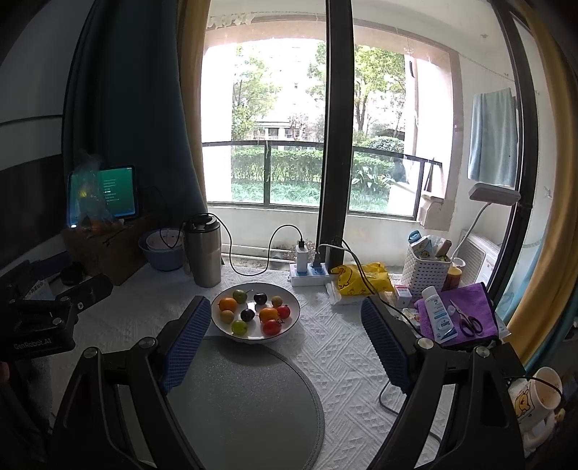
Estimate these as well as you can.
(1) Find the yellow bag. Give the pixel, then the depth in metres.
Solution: (379,281), 0.46 meters
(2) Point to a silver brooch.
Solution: I don't see any silver brooch in this image.
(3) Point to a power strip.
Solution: (310,276)
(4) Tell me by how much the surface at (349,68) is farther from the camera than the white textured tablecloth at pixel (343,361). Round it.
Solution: 0.13 meters
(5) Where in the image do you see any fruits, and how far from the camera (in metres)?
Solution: (269,314), 0.40 meters
